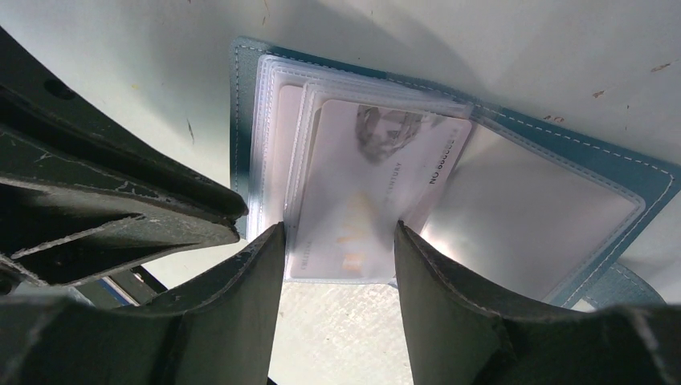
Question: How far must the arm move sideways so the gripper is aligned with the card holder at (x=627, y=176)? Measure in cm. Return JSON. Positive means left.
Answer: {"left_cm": -9.6}

